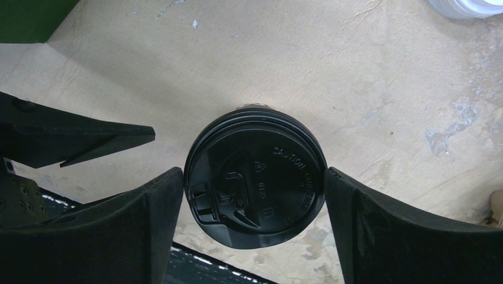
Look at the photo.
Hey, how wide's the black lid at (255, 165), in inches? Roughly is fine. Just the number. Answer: 3
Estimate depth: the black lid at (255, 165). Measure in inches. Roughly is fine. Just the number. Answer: 6
